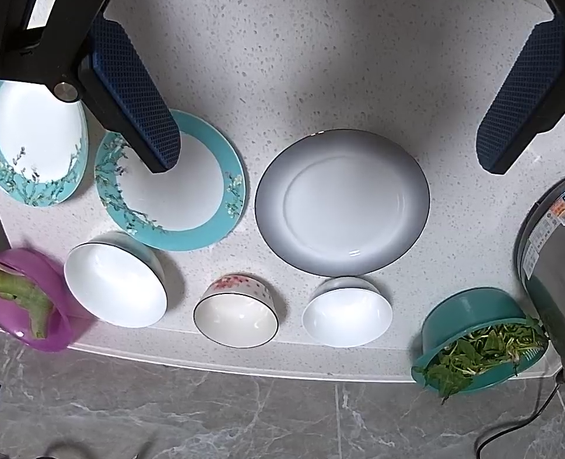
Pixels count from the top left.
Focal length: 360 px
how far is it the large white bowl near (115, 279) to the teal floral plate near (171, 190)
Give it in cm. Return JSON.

{"result_cm": 18.5}

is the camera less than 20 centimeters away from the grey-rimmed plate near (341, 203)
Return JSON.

{"result": false}

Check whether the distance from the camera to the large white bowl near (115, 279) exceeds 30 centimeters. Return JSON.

{"result": true}

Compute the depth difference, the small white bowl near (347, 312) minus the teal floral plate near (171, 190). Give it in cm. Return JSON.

{"result_cm": 8.7}

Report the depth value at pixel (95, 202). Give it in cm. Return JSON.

{"result_cm": 40.3}

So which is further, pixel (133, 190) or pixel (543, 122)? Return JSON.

{"result": "pixel (133, 190)"}

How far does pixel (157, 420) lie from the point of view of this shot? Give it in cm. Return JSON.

{"result_cm": 42.2}

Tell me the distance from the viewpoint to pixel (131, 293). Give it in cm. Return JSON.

{"result_cm": 47.8}

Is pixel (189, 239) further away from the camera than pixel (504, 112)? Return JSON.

{"result": true}

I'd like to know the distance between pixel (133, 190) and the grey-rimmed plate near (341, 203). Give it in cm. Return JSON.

{"result_cm": 23.5}

